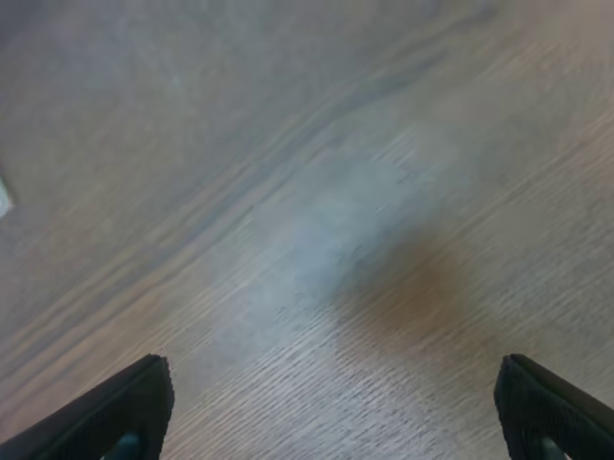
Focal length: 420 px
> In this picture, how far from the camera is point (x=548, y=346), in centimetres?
18
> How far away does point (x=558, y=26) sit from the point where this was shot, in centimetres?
19
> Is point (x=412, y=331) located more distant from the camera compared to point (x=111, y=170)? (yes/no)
No
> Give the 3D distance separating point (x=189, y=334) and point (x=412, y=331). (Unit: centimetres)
11
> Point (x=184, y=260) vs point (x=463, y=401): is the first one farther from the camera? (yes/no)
Yes
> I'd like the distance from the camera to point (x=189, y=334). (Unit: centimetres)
22
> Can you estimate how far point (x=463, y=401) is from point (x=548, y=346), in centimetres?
5
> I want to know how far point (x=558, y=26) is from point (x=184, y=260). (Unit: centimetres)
22
